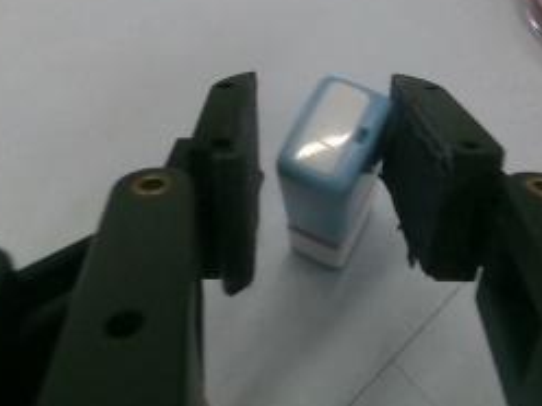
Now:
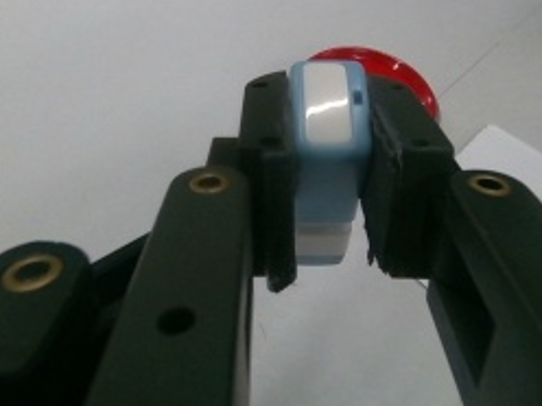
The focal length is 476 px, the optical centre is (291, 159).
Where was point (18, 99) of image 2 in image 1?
out of view
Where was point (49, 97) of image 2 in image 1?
out of view
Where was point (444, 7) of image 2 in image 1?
out of view
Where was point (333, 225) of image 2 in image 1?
moved
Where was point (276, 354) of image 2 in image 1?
out of view
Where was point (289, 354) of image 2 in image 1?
out of view
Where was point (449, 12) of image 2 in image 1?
out of view
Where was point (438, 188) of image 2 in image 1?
on the gripper
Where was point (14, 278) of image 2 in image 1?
on the gripper
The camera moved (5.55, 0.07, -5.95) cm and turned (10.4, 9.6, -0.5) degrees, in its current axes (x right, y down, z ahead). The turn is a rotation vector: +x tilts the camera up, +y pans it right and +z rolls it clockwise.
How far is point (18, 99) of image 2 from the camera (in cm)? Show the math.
In image 1: out of view, so can't triangulate
Depth by eye ≈ 23.5 cm
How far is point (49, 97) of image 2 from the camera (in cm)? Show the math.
In image 1: out of view, so can't triangulate
Depth by eye ≈ 23.8 cm
